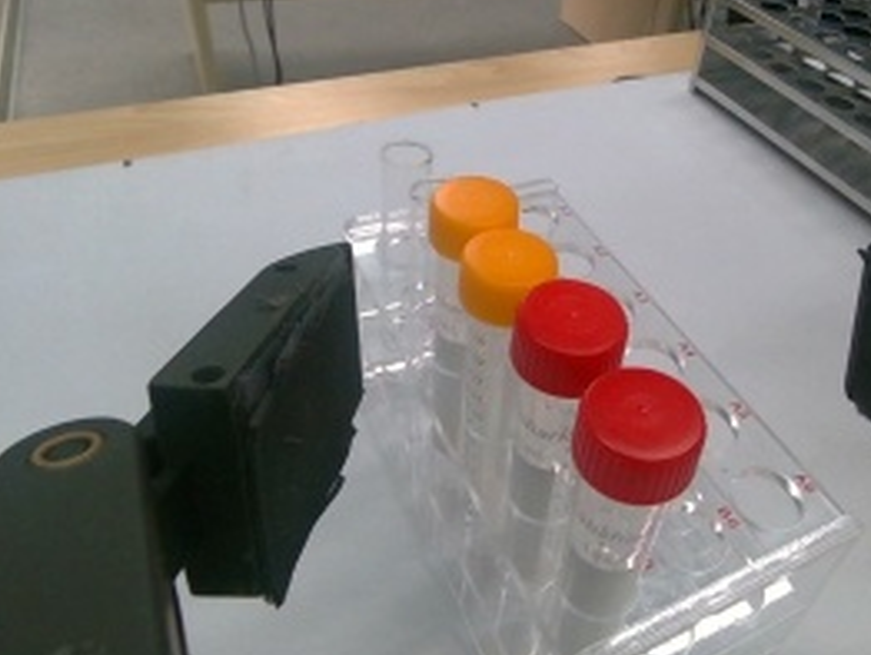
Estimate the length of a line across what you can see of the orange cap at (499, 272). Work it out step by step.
Physical size: about 2.1 cm
Edge pixels: (465, 309), (533, 236)
Size in pixels = sqrt((533 - 465)^2 + (309 - 236)^2) = 100 px
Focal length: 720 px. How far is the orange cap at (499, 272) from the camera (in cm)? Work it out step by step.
Depth = focal length * physical size / size in pixels = 720 * 2.1 / 100 = 15.1 cm
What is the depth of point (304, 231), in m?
0.34
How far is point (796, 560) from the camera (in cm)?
16.0
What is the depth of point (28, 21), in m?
2.04
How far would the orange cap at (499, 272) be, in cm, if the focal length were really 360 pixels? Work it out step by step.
Depth = focal length * physical size / size in pixels = 360 * 2.1 / 100 = 7.6 cm
